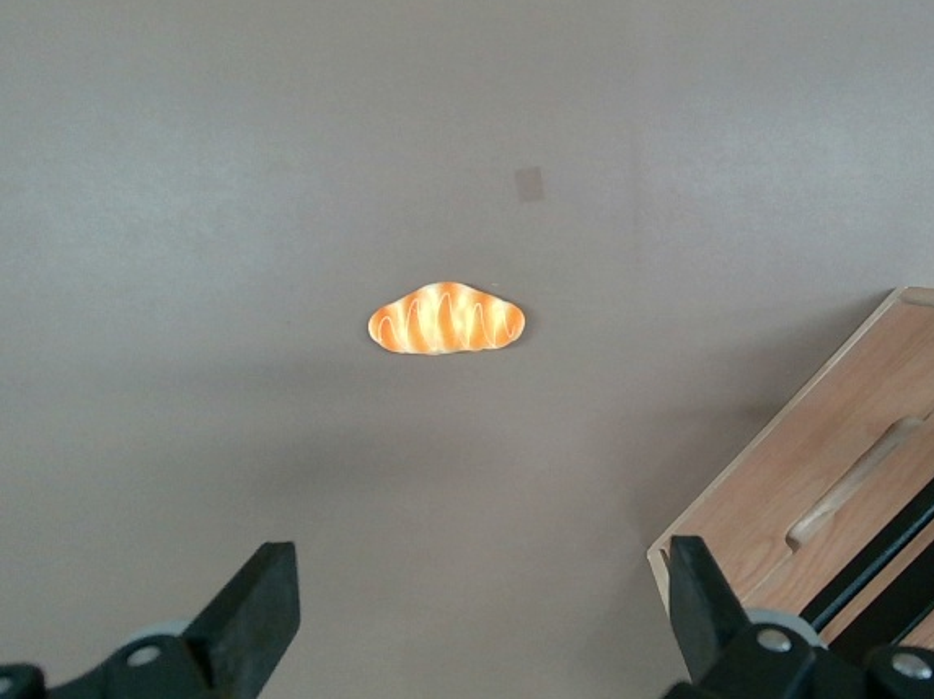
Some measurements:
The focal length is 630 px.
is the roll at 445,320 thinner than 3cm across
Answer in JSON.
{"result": false}

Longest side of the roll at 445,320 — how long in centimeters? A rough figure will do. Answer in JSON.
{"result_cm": 13}

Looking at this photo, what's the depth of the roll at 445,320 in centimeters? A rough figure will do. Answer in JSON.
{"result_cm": 53}

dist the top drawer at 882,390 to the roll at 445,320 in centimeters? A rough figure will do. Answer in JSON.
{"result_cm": 34}

